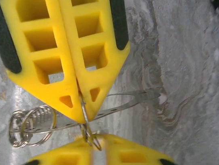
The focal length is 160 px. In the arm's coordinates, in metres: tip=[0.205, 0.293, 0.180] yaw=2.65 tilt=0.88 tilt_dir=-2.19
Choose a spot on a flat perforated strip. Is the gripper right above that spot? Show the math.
Flat perforated strip: pixel (125, 103)
Going straight down, the gripper lands at: (83, 150)
Error right in the picture ≈ 0.072 m
Error up in the picture ≈ 0.076 m
Picture right, in the arm's axes = (cos(yaw), sin(yaw)) = (cos(2.65), sin(2.65)) = (-0.882, 0.472)
Picture up, in the arm's axes = (-sin(yaw), cos(yaw)) = (-0.472, -0.882)
Move = error right · picture right + error up · picture up = 0.072 · (-0.882, 0.472) + 0.076 · (-0.472, -0.882) = (-0.099, -0.033) m
Goal = tip + move = (0.205, 0.293) + (-0.099, -0.033) = (0.106, 0.260) m
Length of the move = √((-0.099)² + (-0.033)²) = 0.104 m
Lined up (within 0.02 m)? 0.104 ≥ 0.02, so no
